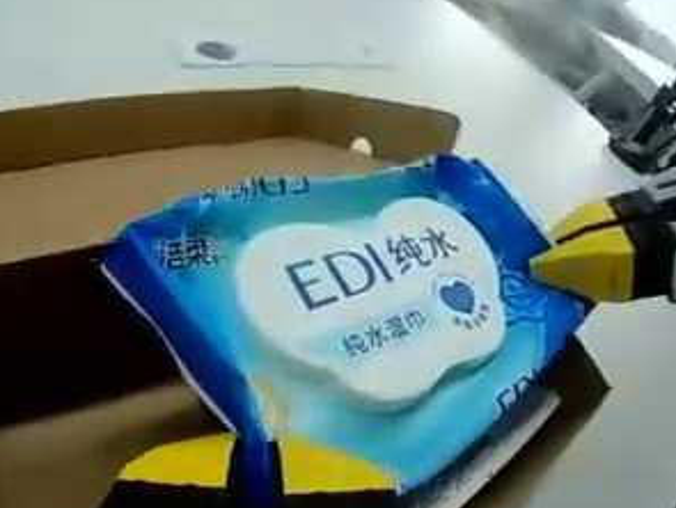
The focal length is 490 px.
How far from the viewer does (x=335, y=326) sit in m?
0.139

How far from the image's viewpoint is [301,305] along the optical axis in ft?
0.456

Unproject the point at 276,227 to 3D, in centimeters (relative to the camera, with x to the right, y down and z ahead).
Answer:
(-2.0, -0.8, 15.4)

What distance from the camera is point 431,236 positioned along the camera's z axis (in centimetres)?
18.1

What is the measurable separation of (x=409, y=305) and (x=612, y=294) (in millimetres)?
97

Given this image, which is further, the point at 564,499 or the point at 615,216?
the point at 564,499

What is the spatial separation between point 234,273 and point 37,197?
0.141 meters

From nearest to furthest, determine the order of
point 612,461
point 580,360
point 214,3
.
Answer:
point 580,360
point 612,461
point 214,3

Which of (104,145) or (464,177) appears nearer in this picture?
(464,177)

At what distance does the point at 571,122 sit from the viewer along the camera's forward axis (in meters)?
0.716

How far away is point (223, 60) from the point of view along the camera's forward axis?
453 millimetres

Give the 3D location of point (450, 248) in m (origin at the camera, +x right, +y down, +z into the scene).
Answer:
(0.043, -0.002, 0.182)

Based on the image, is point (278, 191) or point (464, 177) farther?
point (464, 177)

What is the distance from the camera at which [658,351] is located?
1.322ft

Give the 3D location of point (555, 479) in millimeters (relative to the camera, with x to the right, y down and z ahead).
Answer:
(147, 148, 270)

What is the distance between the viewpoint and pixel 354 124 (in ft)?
1.081

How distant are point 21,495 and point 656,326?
1.785 feet

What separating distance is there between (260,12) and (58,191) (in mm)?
451

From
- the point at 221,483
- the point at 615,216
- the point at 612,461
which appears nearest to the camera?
the point at 221,483

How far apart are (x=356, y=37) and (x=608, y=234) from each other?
51.7 centimetres

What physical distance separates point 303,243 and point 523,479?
0.442 ft

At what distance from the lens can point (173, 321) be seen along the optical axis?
0.122m

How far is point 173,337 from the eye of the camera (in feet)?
0.401
